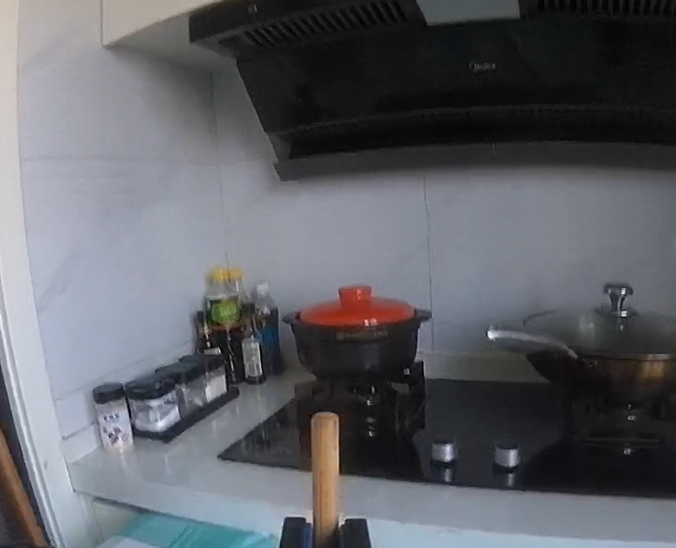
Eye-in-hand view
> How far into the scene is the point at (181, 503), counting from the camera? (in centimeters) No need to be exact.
67
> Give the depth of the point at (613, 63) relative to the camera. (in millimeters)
771
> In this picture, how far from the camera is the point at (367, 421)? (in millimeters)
825
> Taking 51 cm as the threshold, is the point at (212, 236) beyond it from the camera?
yes
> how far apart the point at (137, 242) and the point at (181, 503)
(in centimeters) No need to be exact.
51
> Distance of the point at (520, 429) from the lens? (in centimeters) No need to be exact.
77
